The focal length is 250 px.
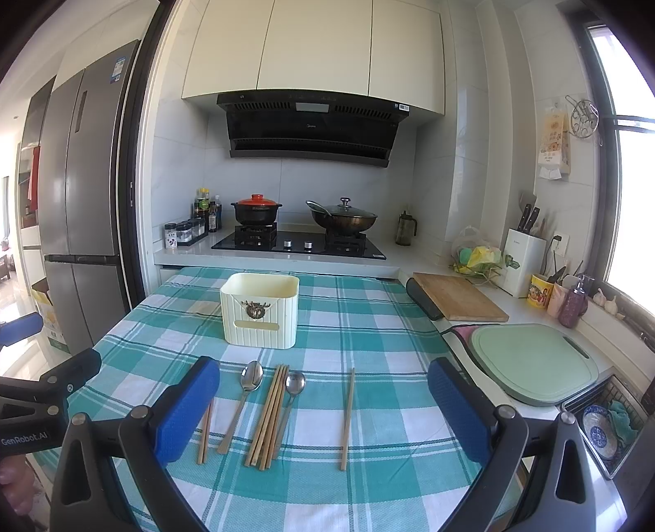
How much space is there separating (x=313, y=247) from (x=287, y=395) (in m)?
0.781

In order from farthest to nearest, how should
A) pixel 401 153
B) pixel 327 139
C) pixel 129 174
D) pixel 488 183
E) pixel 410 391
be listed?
1. pixel 401 153
2. pixel 327 139
3. pixel 488 183
4. pixel 129 174
5. pixel 410 391

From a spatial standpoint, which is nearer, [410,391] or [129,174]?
[410,391]

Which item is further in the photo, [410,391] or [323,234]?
[323,234]

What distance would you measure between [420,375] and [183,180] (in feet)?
4.304

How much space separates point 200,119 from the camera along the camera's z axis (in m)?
1.116

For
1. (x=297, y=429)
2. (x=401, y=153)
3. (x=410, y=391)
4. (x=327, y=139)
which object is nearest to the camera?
(x=297, y=429)

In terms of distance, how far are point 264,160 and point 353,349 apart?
121.2 centimetres

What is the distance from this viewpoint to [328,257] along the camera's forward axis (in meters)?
1.010

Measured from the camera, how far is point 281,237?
49.55 inches

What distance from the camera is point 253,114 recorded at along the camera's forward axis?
1077 millimetres

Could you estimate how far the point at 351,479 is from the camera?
24.6 centimetres

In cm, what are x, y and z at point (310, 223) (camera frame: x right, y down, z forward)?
(-9.7, -24.9, 147.7)

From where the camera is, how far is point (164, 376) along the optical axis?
1.227 ft

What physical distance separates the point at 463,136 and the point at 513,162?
24.9cm

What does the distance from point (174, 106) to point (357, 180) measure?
3.508 ft

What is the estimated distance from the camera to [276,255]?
97.8 cm

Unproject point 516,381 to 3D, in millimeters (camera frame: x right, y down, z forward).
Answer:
(347, 203, 328)

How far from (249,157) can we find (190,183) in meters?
0.353

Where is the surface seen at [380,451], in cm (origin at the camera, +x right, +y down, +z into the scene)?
(7.9, 27.0, 29.2)

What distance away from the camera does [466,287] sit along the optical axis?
0.768 meters

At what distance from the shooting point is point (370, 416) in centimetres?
36.1

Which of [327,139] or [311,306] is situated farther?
[327,139]
